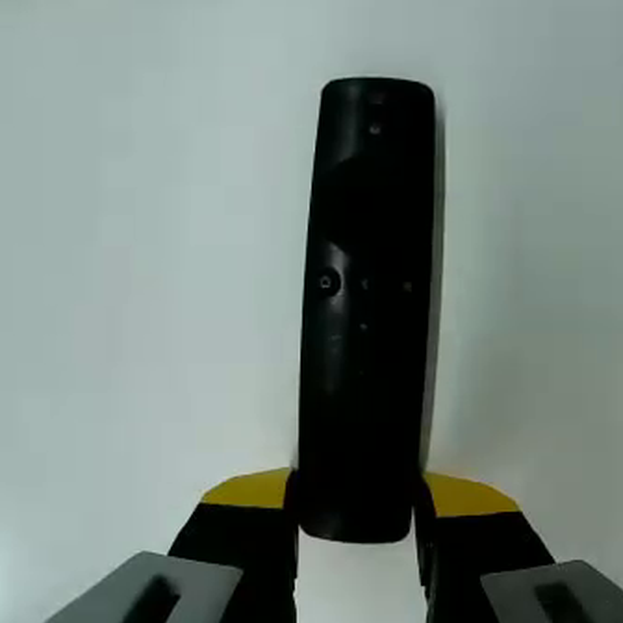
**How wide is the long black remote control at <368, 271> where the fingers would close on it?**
3.5 cm

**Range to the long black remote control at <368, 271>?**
10.9 cm

